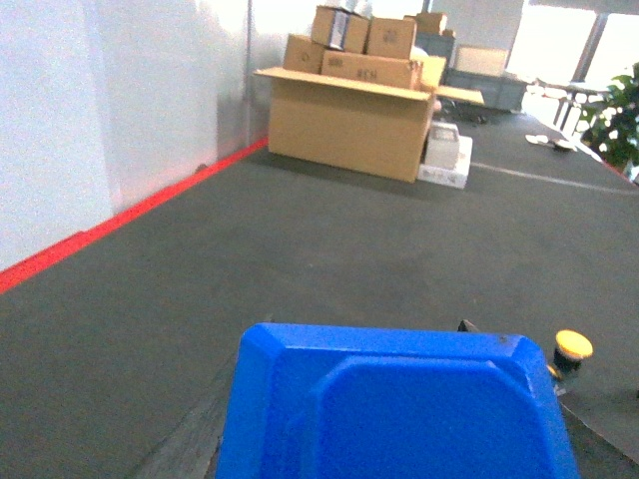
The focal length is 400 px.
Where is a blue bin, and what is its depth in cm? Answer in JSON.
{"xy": [333, 403], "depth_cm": 5.7}
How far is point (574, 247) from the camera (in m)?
0.92
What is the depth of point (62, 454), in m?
0.38
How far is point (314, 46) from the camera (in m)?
1.16
